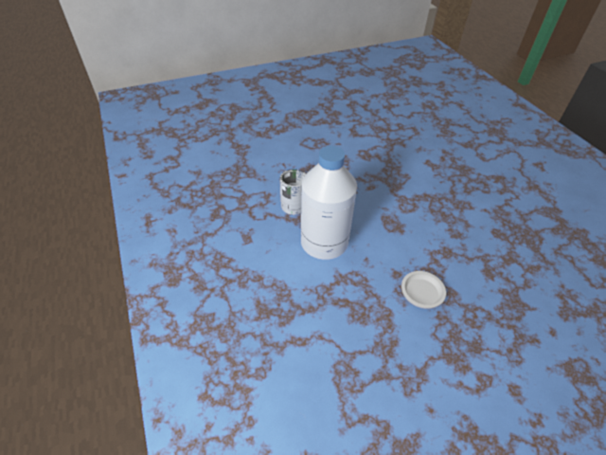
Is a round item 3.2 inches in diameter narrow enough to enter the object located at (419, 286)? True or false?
False.
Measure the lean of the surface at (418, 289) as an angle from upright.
90°.
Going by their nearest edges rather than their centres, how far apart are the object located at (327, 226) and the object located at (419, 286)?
3.5 inches.
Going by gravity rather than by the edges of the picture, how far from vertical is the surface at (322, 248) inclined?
0°.
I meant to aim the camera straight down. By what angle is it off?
42°.
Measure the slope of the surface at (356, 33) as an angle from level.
90°.
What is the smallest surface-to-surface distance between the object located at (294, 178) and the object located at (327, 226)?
1.2 inches.
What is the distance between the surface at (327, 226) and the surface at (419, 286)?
5.8 inches.
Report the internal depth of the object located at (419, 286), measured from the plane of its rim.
0.3 inches.
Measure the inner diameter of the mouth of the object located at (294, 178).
1.4 inches.
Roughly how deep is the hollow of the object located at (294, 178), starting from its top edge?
2.1 inches.
